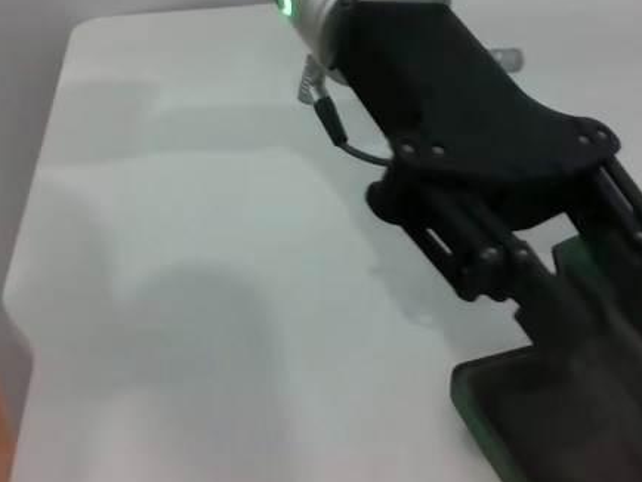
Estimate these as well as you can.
Estimate how far from the lens the point at column 17, row 410 is. A rough figure will do. 38 in
As seen in the photo, which lies farther from the camera: the point at column 247, row 71 or the point at column 126, row 237? the point at column 247, row 71
Which is farther from the spot the photo was taken from, the point at column 250, row 228 or the point at column 187, row 40? the point at column 187, row 40
Tell me if the point at column 27, row 126 is beyond 60 in from the camera. nope
Find the depth of the point at column 274, row 14. A rough figure will do. 30 in
